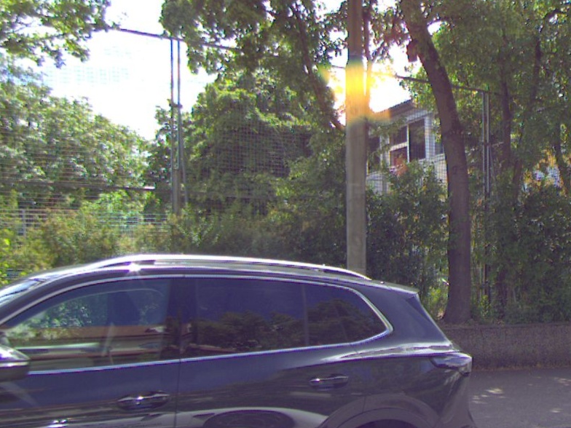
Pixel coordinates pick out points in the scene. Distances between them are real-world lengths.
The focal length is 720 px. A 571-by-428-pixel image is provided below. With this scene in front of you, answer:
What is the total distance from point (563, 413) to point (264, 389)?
16.9 ft

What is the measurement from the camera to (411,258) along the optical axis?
11356 mm

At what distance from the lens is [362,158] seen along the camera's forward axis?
1039cm

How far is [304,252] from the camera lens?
10.8 meters

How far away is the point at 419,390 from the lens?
3974mm

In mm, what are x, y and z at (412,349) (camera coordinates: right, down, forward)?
(746, 769, 4155)

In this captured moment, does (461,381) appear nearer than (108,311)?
Yes

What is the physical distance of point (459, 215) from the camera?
11.8m

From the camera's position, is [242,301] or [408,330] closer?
[408,330]

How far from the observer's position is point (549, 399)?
8.29 m

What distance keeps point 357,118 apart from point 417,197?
6.50ft

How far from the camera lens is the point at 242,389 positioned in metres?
3.57

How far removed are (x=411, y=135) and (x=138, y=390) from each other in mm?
9990

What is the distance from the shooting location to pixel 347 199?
33.2 feet

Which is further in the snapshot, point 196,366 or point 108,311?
point 108,311

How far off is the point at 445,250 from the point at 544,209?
1.91 meters

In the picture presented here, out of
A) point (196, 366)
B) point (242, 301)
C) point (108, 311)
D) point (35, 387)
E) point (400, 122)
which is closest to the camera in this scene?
point (35, 387)

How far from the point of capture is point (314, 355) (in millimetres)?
3835

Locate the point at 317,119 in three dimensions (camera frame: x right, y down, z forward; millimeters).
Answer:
(503, -1362, 11053)

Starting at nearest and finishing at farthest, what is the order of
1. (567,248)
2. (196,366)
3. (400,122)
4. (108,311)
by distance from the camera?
(196,366), (108,311), (400,122), (567,248)

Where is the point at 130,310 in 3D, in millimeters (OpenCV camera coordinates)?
(-927, 572, 4561)

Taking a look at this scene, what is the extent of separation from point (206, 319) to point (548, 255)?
33.5 ft

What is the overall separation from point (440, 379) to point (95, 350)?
87.3 inches
